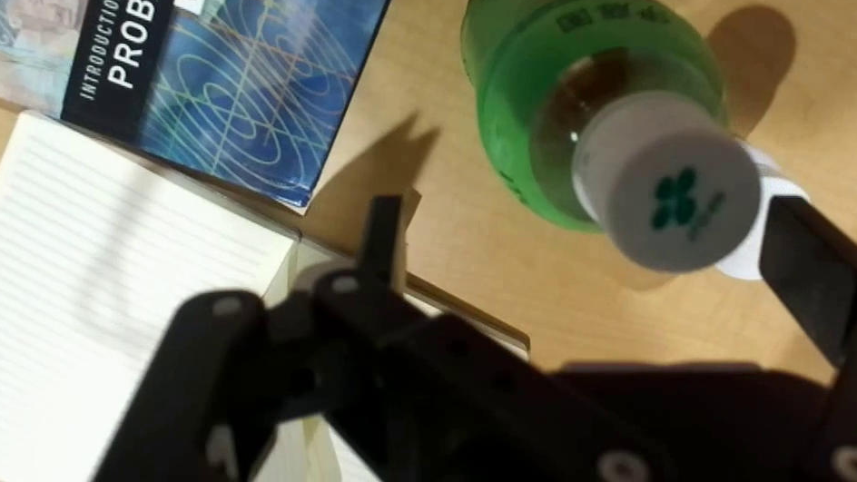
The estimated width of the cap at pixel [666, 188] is thirty-seven millimetres.
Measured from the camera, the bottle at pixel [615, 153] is one hundred twenty-four millimetres away.
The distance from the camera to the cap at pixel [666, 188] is one hundred twenty millimetres.
